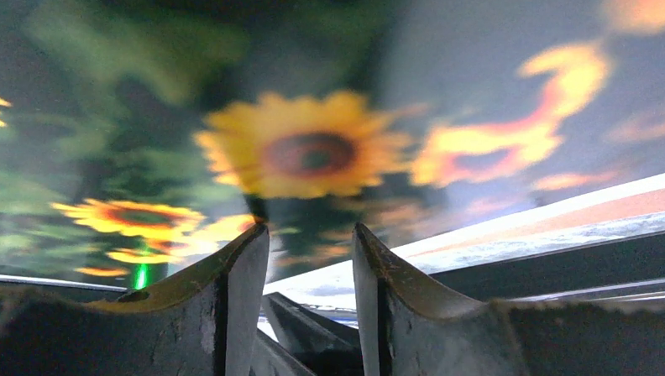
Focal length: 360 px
Give me the range from the camera to the point at 594,15.
A: 0.562 m
B: 0.273 m
C: 0.133 m
D: 0.064 m

D

How far does the point at 389,46 lie from the point of view of this shot?
A: 0.265 m
B: 0.133 m
C: 0.066 m
D: 0.033 m

C

Of the point at 148,276 and the point at 274,240, which sits deeper in the scene?
A: the point at 148,276
B: the point at 274,240

A

What's the front-to-back distance from the point at 228,262 to the point at 84,279, relative to the camera?
A: 0.116 m
B: 0.211 m

A

What's the distance from my viewpoint to the point at 610,81?
A: 0.051 m
B: 0.207 m
C: 0.130 m
D: 0.082 m

D

Now find how far the point at 84,279 is from the point at 228,262.
A: 0.353 m
B: 0.172 m

B

